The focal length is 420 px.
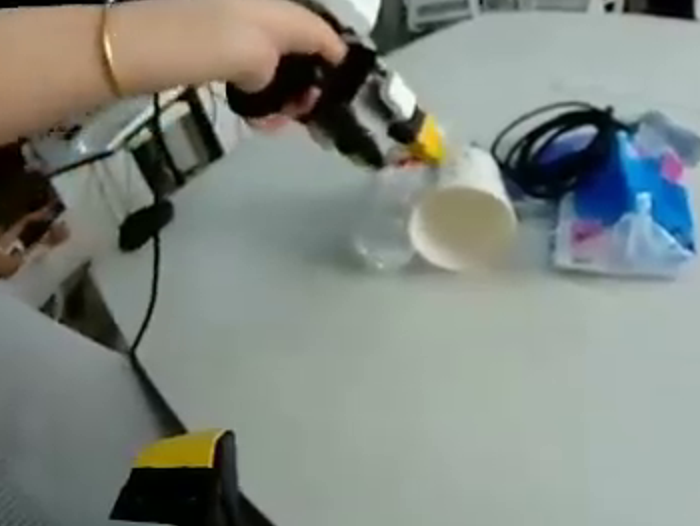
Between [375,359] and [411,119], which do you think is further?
[411,119]

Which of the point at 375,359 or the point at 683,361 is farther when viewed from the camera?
the point at 375,359

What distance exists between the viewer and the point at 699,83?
1.306 ft

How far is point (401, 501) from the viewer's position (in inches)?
7.50

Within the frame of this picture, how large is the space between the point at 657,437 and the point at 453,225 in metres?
0.184

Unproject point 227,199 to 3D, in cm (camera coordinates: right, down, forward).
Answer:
(-16.4, -8.0, 53.6)

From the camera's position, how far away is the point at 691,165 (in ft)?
0.915

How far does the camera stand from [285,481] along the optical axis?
222 millimetres

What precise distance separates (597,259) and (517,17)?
0.964 m

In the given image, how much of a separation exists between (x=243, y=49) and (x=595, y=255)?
25.2cm

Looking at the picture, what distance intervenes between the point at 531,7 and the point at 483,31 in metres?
1.722

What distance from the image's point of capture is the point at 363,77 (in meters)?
0.268

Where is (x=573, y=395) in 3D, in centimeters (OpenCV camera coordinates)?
(11.4, 7.2, 19.5)

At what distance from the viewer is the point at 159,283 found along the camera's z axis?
0.442 m

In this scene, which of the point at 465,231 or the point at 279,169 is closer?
the point at 465,231

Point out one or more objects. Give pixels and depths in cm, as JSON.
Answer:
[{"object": "paper cup", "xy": [467, 205], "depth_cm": 26.6}, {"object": "blue tissue pack", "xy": [631, 211], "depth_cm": 21.7}]

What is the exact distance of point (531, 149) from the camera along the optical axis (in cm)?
34.9

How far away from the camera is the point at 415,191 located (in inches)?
12.07
